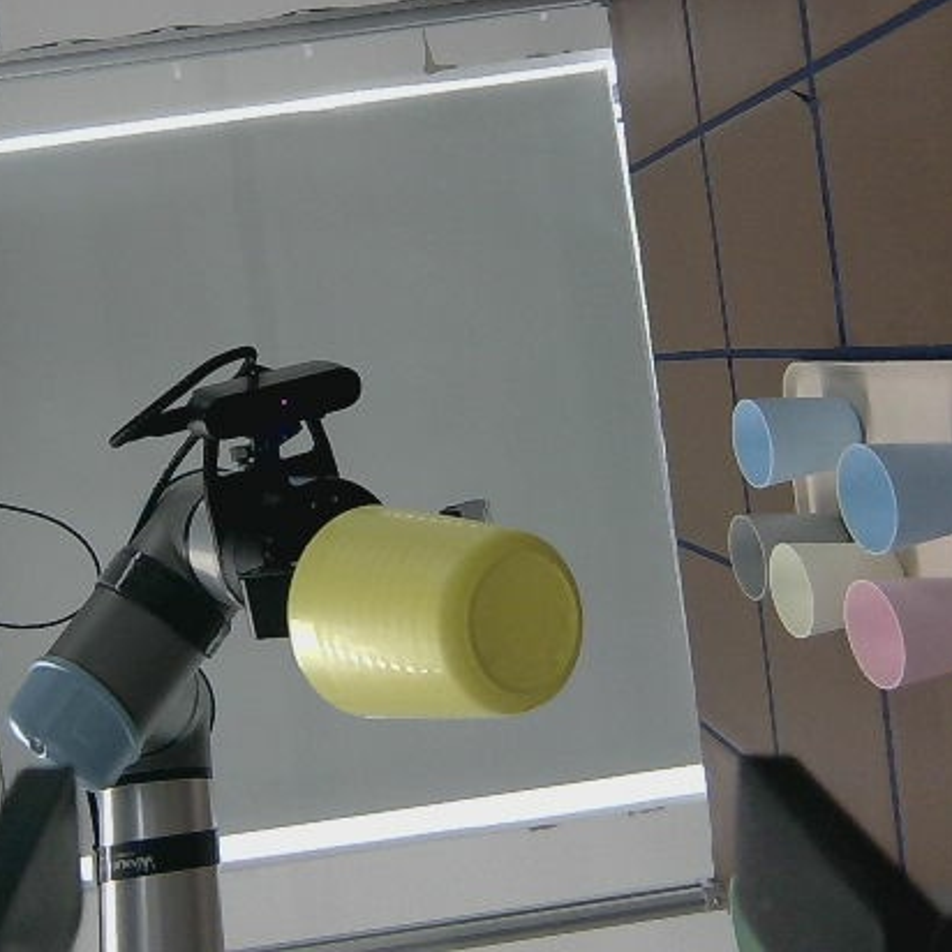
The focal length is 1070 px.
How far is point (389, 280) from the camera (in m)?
2.575
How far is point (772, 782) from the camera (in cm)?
13.5
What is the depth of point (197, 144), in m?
2.568
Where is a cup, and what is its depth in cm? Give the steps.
Location: (913, 629)
Endpoints: (916, 578), (939, 672)
Size in the image = √((939 − 916)² + (672 − 578)²) = 97 px
Actual size ≈ 6.4 cm
Depth = focal length × actual size ÷ size in the image = 1070 × 6.4 ÷ 97 = 70.6 cm
